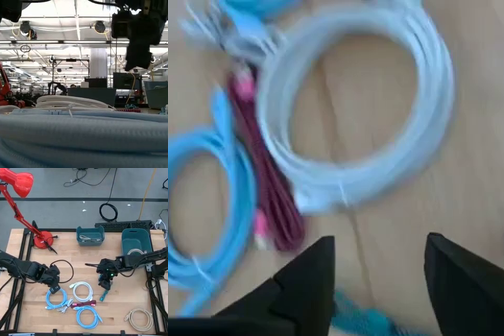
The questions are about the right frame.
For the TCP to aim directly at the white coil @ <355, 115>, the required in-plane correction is 0.4 cm to the left and 2.2 cm up.
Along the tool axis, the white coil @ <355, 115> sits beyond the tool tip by 13.9 cm.
